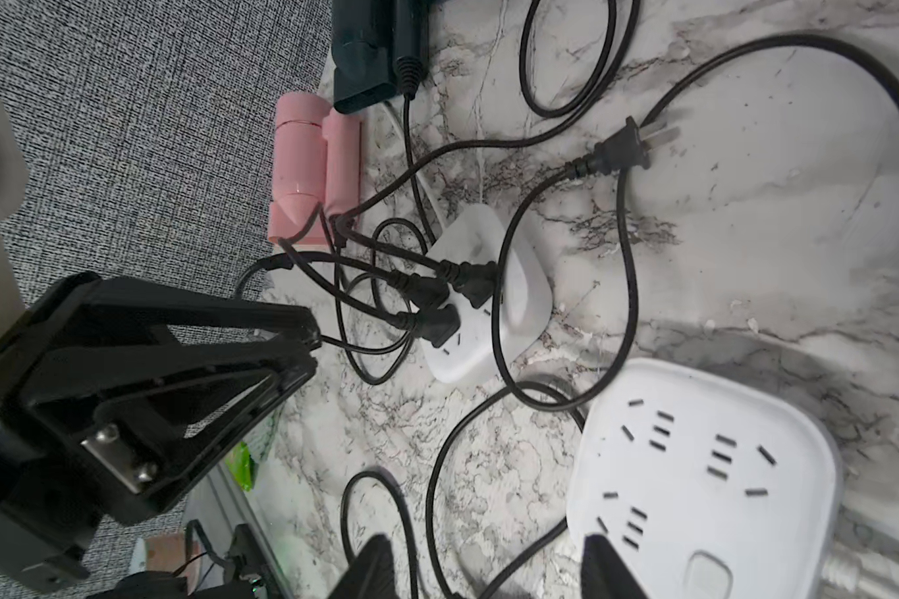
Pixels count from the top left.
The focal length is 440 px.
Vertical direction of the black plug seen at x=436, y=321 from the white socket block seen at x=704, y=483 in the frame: up
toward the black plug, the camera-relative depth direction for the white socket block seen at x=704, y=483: farther
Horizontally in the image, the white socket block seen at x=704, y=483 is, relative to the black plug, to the right.
